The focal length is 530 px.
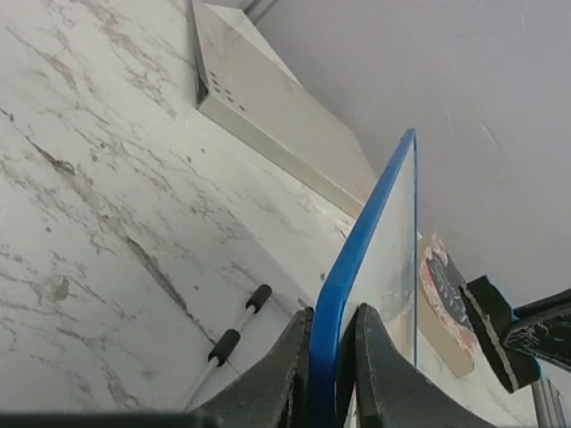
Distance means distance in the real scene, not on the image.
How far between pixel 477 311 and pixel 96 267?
0.218 metres

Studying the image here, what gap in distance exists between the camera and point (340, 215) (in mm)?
590

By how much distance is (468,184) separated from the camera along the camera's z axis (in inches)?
31.19

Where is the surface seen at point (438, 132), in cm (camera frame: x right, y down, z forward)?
(23.2, -12.3, 78.5)

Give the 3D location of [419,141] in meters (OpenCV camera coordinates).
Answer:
(0.206, -0.110, 0.798)

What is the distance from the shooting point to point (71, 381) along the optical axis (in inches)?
9.32

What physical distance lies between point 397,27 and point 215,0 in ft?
0.834

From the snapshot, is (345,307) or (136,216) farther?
(136,216)

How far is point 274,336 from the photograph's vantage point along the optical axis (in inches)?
14.30

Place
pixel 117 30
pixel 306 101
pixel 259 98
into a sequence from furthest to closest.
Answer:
pixel 306 101 > pixel 259 98 > pixel 117 30

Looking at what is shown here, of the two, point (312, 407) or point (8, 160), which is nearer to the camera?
point (312, 407)

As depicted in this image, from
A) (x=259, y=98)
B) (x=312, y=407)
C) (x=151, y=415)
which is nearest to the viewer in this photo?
(x=151, y=415)

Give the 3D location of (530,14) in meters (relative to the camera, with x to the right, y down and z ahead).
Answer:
(0.333, -0.273, 0.702)

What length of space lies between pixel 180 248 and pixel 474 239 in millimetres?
593

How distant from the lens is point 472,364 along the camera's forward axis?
0.553m

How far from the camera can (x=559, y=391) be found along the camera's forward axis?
0.859 metres

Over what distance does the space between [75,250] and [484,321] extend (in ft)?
0.763

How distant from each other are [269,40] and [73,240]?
0.611 metres

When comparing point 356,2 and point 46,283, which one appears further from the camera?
point 356,2

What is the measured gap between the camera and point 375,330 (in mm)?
128

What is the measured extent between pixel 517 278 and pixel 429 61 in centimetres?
36.8

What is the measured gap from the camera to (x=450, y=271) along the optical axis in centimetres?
69.4

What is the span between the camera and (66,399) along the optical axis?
229 millimetres
